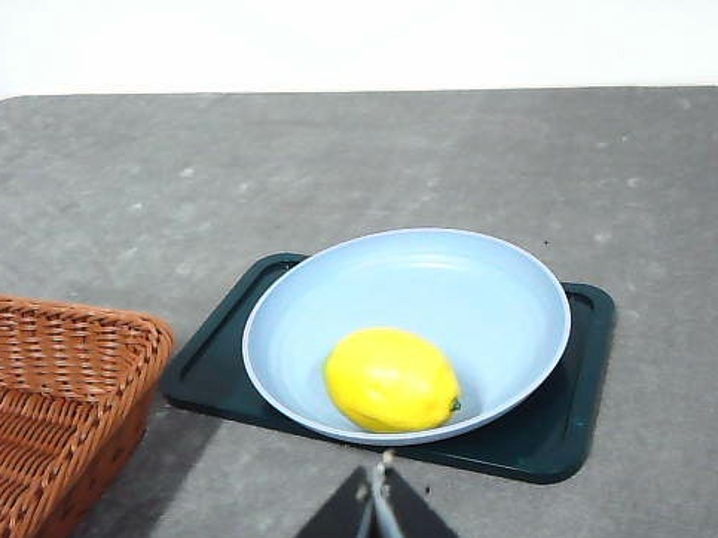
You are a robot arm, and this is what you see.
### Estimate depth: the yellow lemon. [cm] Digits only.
33.7

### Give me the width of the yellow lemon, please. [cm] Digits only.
7.0

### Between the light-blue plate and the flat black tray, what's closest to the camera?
flat black tray

